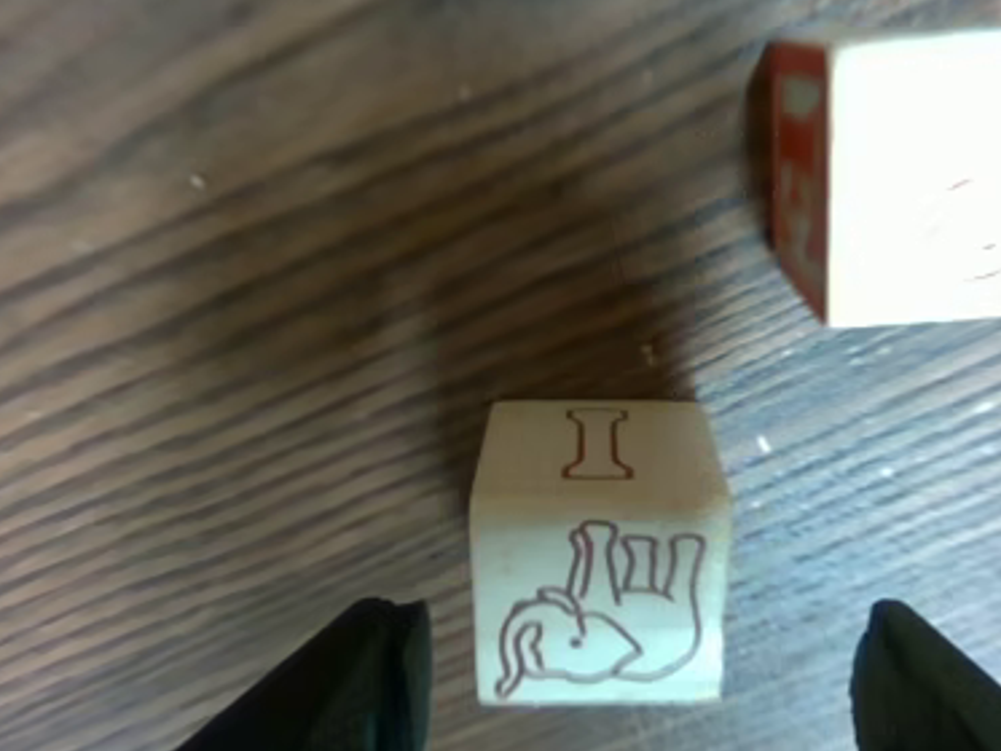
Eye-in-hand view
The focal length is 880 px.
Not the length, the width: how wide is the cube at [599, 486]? 1.2 inches
